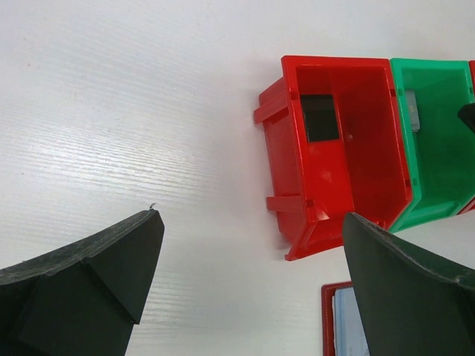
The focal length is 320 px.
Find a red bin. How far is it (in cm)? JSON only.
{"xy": [327, 111], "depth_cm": 36.5}
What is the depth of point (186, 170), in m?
0.299
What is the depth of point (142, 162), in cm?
28.3
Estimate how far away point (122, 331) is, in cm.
10.8
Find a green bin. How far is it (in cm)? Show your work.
Pixel: (433, 81)
Opposite edges: (439, 61), (439, 218)
Apparent size = 218 - 61 = 157 px
Actual size ≈ 17.8 cm
Distance from the camera = focal length * actual size / apparent size = 320 * 17.8 / 157 = 36.3 cm
